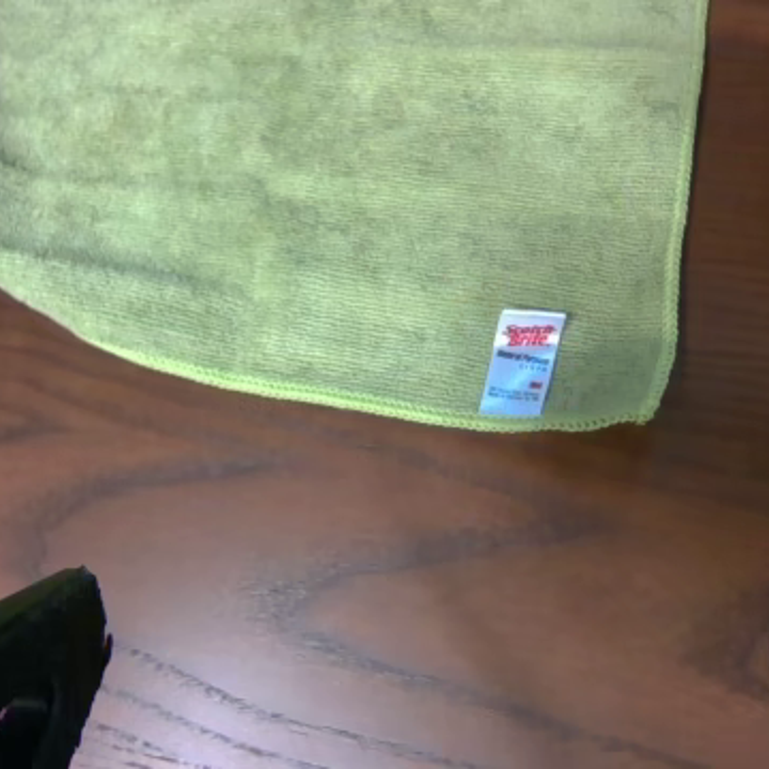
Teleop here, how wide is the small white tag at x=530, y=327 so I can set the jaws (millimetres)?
19 mm
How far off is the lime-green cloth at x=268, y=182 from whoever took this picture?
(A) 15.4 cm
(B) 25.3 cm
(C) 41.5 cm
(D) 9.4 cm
(B)
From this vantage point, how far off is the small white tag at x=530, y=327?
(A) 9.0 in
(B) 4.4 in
(A)
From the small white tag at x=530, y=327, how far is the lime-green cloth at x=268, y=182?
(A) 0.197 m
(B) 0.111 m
(B)
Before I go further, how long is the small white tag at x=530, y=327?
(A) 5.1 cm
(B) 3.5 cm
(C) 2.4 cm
(B)
